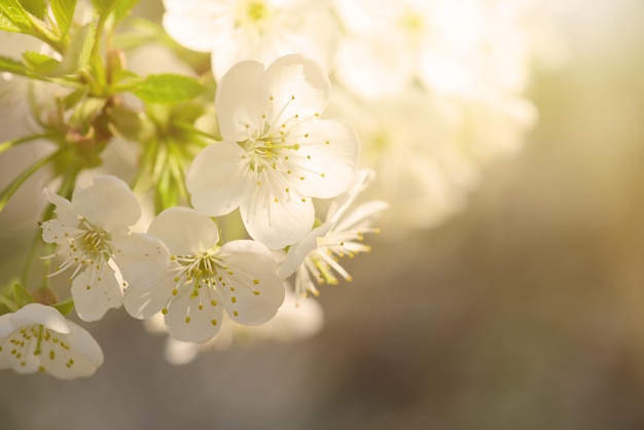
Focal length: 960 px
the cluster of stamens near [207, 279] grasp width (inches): 0.5
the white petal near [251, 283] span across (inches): 0.5
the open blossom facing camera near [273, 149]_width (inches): 1.2
